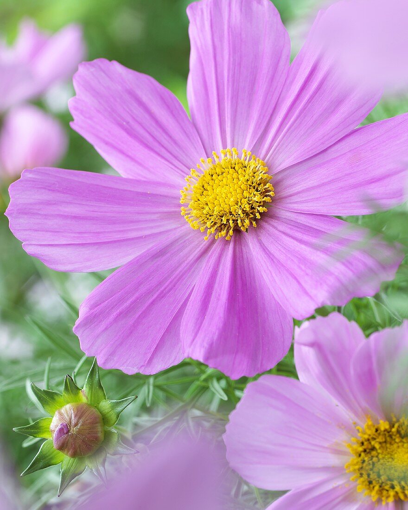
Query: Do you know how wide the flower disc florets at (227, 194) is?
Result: 0.016 m
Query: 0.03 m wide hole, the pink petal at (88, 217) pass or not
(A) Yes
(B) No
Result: A
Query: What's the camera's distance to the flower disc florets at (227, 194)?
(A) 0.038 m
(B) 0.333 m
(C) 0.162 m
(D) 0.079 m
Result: C
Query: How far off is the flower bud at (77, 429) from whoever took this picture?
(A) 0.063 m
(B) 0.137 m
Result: B
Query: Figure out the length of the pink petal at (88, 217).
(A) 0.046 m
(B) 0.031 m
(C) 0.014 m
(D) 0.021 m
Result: B
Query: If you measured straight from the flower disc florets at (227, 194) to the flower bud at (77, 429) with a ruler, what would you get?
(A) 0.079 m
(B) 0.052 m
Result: B
